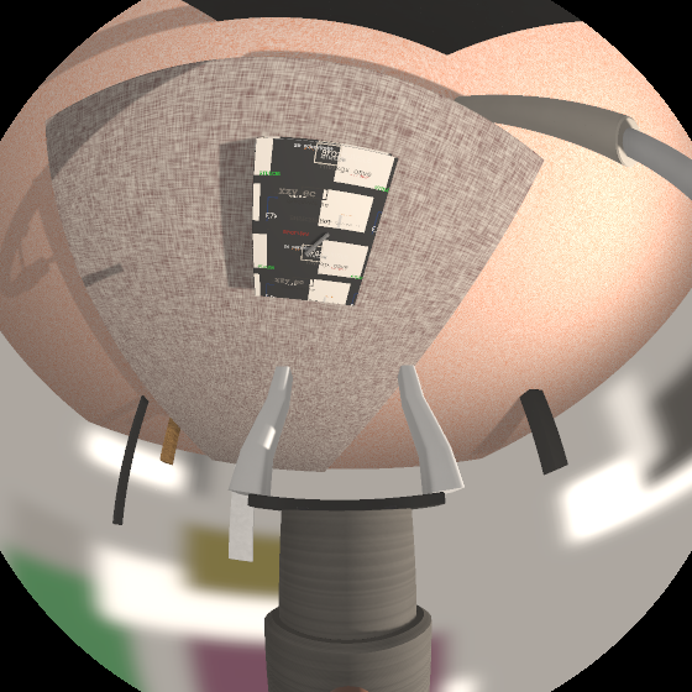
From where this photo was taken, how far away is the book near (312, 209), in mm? 236 mm.
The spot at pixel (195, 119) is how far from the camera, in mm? 155 mm.
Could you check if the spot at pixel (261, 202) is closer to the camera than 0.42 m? Yes.
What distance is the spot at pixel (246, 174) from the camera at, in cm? 22.2 cm.
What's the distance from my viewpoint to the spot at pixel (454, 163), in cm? 21.6 cm.
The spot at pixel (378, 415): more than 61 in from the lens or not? Yes.
